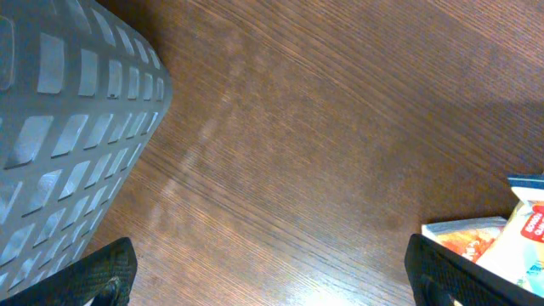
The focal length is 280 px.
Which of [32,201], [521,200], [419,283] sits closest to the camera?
[419,283]

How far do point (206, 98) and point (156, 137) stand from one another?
0.221 feet

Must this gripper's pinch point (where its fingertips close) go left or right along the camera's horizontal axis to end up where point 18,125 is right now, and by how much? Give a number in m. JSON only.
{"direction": "left", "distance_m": 0.097}

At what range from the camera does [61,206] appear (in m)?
0.169

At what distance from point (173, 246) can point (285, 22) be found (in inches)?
10.10

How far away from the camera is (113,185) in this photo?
0.775ft

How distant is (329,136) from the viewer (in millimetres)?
268

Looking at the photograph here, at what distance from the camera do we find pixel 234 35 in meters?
0.265

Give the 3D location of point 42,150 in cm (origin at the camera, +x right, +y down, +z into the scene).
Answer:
(-10.5, -0.1, 12.4)

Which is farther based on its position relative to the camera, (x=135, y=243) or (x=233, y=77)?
(x=135, y=243)

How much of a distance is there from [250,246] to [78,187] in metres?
0.171

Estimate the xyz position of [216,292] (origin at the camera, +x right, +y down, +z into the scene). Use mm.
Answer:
(-62, 152, 301)

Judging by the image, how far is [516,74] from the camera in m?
0.247

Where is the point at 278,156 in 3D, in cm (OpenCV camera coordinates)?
(0.5, 0.3, 27.6)

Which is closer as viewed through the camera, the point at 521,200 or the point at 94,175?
the point at 94,175

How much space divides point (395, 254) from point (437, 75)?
17.8 cm

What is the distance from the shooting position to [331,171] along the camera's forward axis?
0.273 metres

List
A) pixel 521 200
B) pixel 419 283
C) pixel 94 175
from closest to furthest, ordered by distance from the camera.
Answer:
pixel 419 283 < pixel 94 175 < pixel 521 200

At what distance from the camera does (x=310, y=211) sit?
280mm

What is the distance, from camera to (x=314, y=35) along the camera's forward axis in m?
0.258

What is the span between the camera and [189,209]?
0.291m

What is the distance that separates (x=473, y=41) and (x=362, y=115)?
11.7cm

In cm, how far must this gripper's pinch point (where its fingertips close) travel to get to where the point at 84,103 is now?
11.5

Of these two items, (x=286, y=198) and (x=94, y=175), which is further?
(x=286, y=198)

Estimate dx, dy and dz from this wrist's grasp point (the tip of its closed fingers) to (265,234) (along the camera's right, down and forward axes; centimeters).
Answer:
(-0.7, 5.0, 19.2)

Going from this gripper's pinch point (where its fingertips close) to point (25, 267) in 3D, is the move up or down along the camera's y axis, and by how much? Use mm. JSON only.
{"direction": "down", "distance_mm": 39}

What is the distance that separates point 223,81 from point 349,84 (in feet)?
0.401
